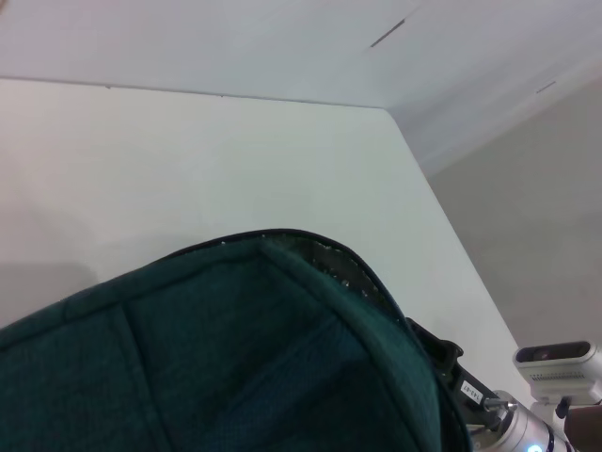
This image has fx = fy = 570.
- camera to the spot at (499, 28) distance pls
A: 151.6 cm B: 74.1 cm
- B
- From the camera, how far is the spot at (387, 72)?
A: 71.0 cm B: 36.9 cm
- A
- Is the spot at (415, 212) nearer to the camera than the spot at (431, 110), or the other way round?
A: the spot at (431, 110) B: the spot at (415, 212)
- B
